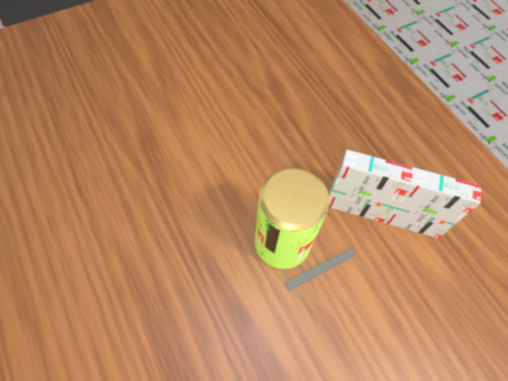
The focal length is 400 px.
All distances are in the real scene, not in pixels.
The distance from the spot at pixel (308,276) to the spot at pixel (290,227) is 4.8 inches.
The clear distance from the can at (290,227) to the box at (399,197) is 1.6 inches.
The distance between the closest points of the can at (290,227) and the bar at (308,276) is 0.4 inches.
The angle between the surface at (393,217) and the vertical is 0°.
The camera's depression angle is 62°.
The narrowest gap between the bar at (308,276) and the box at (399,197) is 1.8 inches.
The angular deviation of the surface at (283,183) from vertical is 90°.
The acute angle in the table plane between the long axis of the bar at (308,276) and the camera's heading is 59°.
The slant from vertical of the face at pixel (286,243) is 0°.
